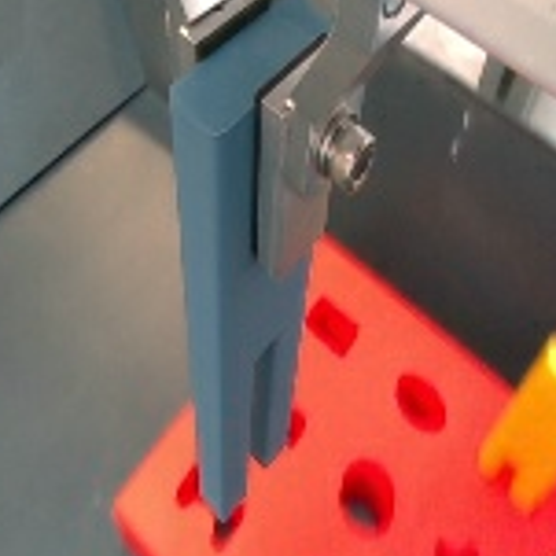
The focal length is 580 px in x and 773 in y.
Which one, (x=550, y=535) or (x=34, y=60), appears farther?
(x=34, y=60)

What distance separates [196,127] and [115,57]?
0.52m

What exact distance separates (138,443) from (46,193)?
22.2cm

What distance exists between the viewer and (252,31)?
131 mm

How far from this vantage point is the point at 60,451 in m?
0.42

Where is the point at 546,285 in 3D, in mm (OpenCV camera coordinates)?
(190, 4, 425)

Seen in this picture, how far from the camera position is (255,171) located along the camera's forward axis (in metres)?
0.13

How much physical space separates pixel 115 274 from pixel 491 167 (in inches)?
12.15

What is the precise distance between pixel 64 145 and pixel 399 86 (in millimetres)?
323

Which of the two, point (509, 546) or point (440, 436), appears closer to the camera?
point (509, 546)

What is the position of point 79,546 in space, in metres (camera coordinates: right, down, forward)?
(-0.141, 0.143, 0.390)

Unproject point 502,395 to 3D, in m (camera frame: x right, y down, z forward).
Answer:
(0.159, 0.063, 0.418)

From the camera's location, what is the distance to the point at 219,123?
11.6 cm

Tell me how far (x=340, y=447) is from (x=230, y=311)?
26.0 centimetres

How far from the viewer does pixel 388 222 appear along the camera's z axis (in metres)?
0.49

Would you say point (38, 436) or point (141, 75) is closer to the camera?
point (38, 436)

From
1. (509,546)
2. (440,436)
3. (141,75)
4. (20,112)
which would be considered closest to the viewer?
(509,546)

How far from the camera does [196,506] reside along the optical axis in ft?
1.19

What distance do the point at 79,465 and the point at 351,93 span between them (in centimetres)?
36.9

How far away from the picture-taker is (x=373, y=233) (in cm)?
50.2

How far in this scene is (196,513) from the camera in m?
0.36

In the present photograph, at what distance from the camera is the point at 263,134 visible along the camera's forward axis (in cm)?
11.9

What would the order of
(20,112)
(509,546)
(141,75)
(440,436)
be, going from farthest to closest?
(141,75), (20,112), (440,436), (509,546)
